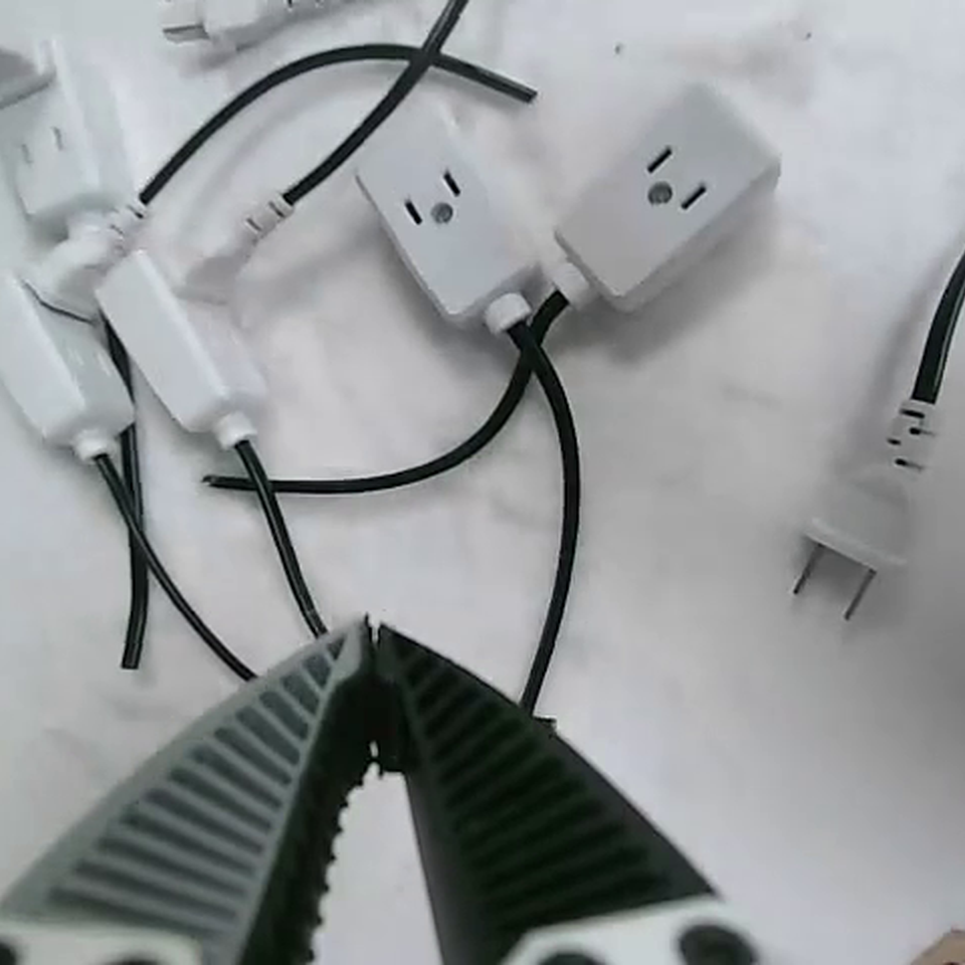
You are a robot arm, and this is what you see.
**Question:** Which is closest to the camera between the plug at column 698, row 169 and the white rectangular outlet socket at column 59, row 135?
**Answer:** The plug, by the look of it.

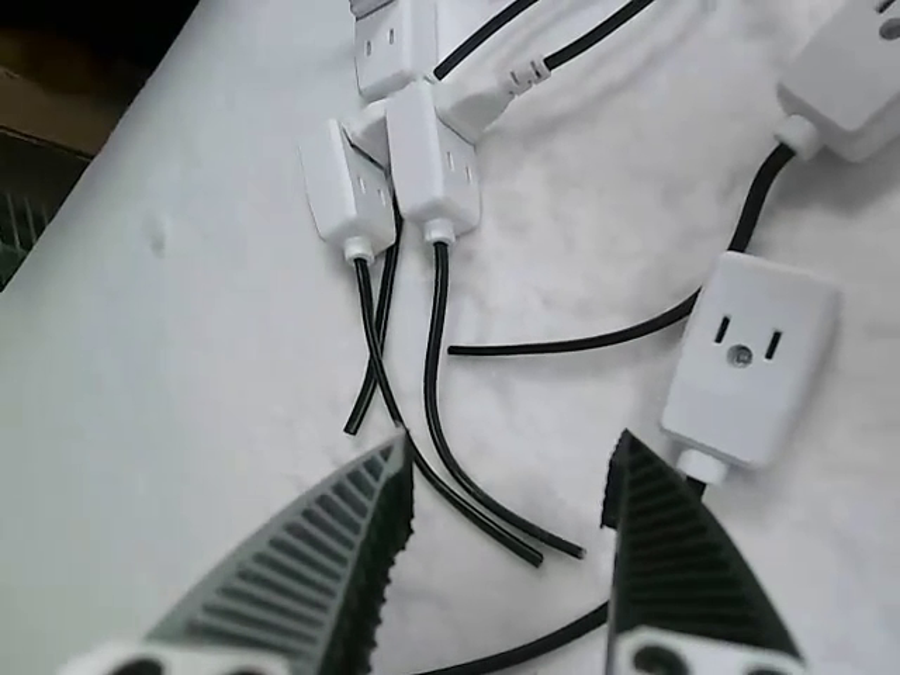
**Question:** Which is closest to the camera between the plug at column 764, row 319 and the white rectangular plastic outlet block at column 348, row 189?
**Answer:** The plug, by the look of it.

